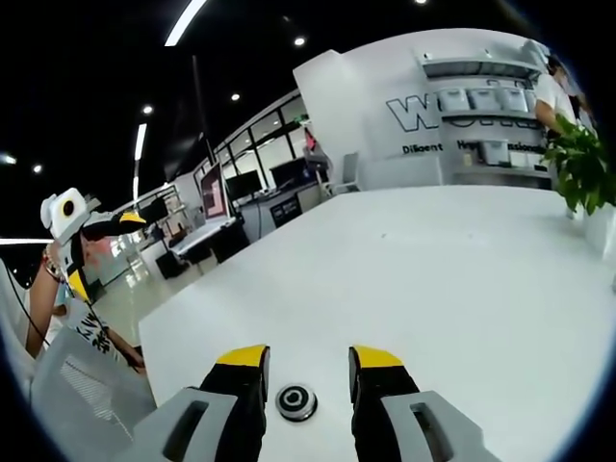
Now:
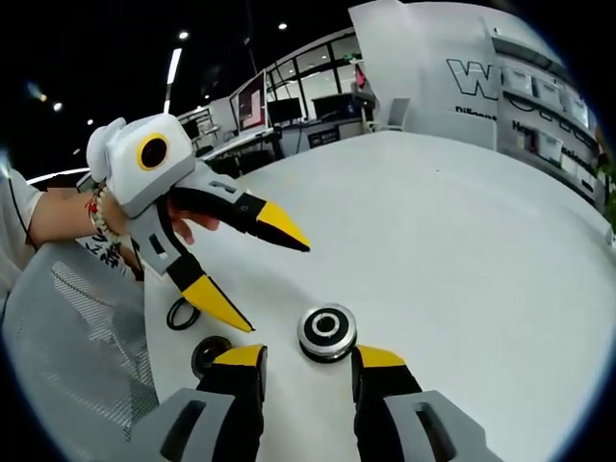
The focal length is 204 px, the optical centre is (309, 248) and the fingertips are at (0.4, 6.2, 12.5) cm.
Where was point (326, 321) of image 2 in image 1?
[293, 396]
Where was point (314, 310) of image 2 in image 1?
[285, 388]
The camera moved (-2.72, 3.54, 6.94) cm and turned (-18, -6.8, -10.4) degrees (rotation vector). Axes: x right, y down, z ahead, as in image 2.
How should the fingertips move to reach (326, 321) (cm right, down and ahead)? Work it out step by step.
Match in image 1: (293, 396)
Lens distortion: too large to triangulate
Depth ≈ 13.6 cm
Right of the camera ≈ 1.2 cm
Down from the camera ≈ 5.2 cm
From the fingertips = (right, down, depth) - fingertips = (1.2, 5.2, 13.6) - (0.4, 6.2, 12.5) = (0.8, -1.0, 1.1) cm
Between the fingers? maybe
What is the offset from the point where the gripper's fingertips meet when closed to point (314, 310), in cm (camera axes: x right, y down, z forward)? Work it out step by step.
Match in image 1: (285, 388)
Lens distortion: too large to triangulate
Depth ≈ 14.7 cm
Right of the camera = (x - centre x) × depth / focal length = (314 - 309) × 14.7 / 204 = 0.4 cm
Down from the camera = (y - centre y) × depth / focal length = (310 - 248) × 14.7 / 204 = 4.5 cm
From the fingertips = (right, down, depth) - fingertips = (0.4, 4.5, 14.7) - (0.4, 6.2, 12.5) = (0.0, -1.7, 2.2) cm
Between the fingers? no
